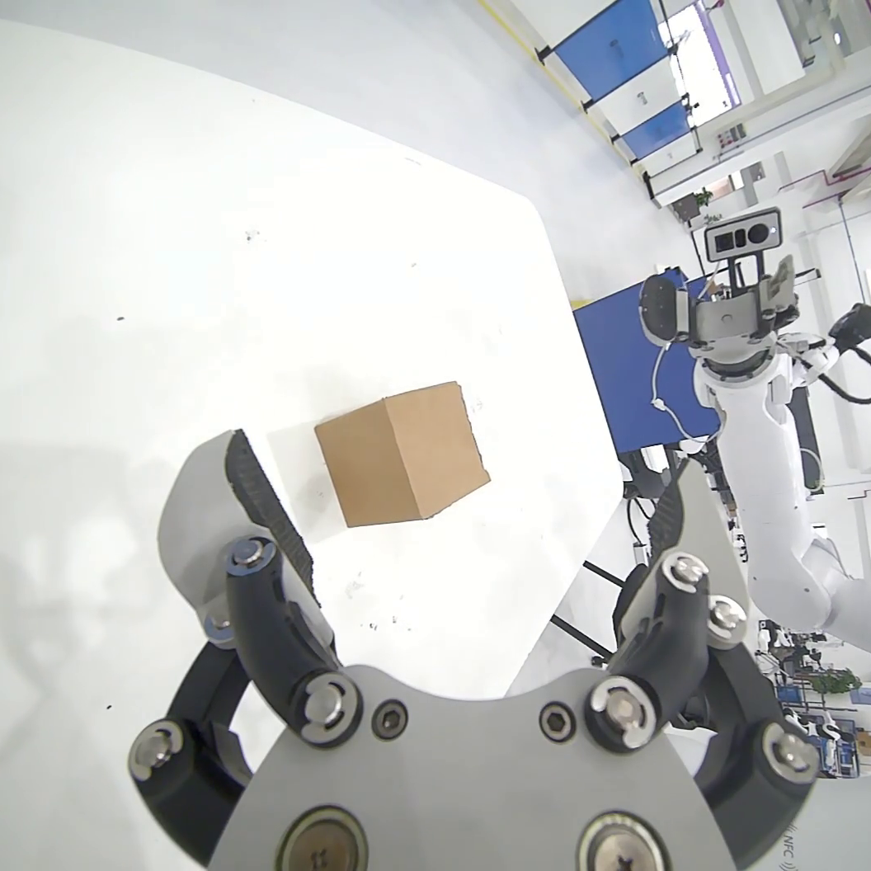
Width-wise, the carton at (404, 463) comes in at 11.1cm.
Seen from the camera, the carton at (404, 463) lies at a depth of 25.6cm.
